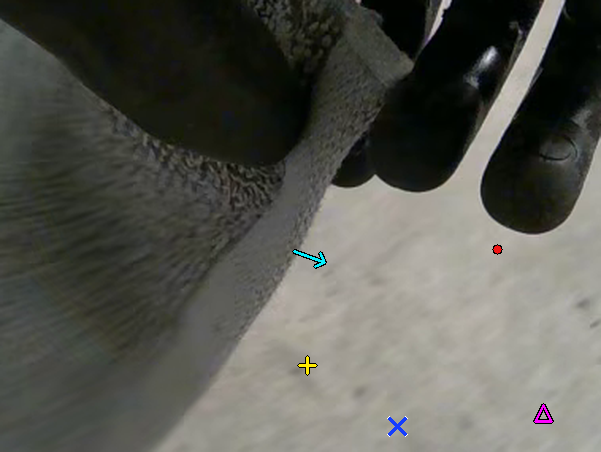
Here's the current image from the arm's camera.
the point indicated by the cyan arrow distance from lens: 62.9 cm
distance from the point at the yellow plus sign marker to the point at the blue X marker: 10.2 cm
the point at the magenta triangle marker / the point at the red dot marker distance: 16.9 cm
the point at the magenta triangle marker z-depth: 60.0 cm
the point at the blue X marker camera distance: 58.2 cm
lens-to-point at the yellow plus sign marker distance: 59.3 cm
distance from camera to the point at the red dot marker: 64.9 cm
